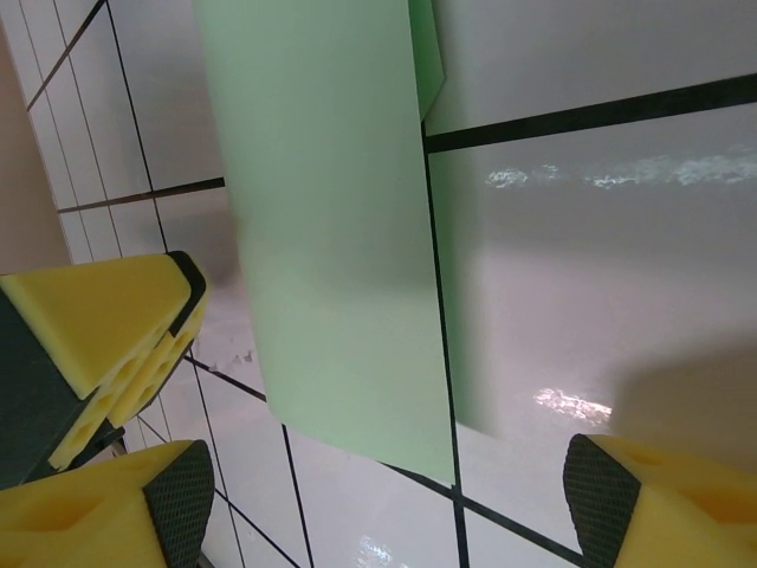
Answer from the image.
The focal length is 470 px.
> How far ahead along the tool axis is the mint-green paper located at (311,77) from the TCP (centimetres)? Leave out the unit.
7.4
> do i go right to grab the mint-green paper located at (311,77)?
No
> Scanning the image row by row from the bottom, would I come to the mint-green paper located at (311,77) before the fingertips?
No
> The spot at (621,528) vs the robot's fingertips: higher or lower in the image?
Lower
